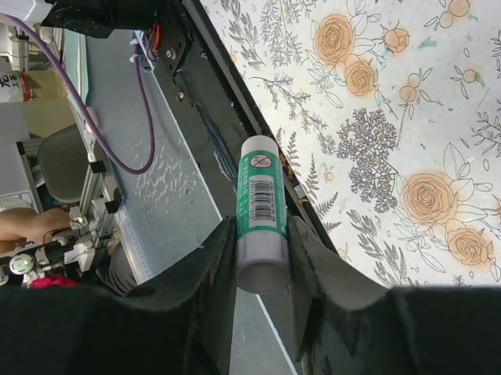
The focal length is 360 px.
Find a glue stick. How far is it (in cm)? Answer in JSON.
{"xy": [262, 270], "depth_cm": 11.8}
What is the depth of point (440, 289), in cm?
3.3
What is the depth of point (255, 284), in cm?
12.1
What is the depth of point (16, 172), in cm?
213.0
